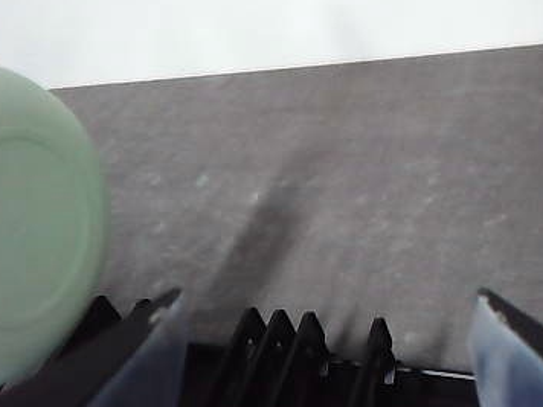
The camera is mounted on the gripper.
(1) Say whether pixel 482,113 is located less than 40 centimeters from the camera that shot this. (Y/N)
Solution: N
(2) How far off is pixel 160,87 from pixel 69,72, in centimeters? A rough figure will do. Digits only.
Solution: 17
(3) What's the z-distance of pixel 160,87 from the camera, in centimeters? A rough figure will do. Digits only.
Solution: 94
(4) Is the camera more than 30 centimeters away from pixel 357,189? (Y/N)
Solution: Y
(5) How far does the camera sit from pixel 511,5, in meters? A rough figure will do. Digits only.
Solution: 0.69
